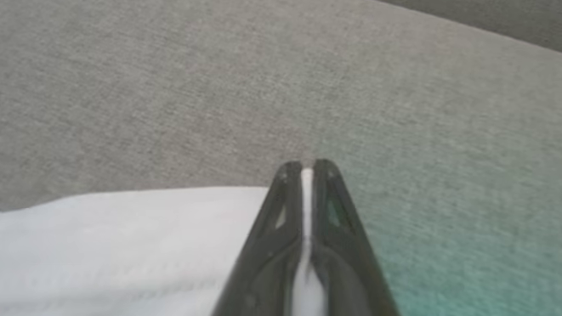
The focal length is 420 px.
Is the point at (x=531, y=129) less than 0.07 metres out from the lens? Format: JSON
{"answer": false}
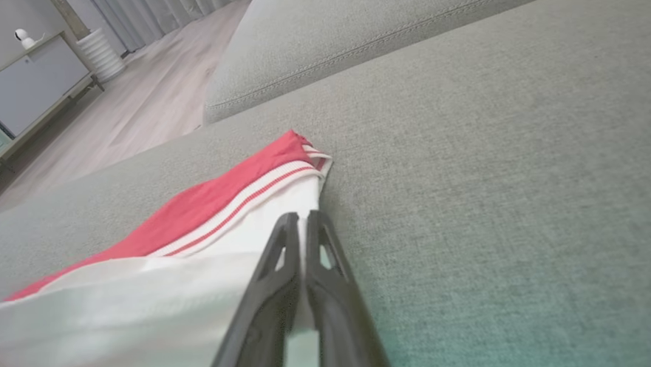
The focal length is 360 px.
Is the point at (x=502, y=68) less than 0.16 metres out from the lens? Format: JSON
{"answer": false}
